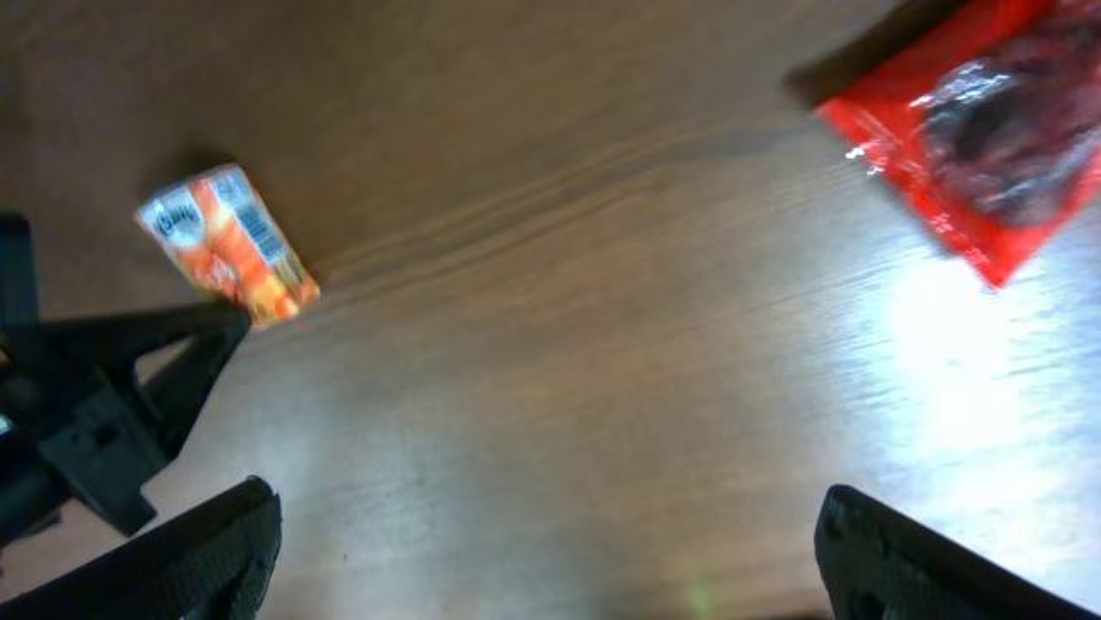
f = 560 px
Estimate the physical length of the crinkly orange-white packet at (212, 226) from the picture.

Approx. 8 cm.

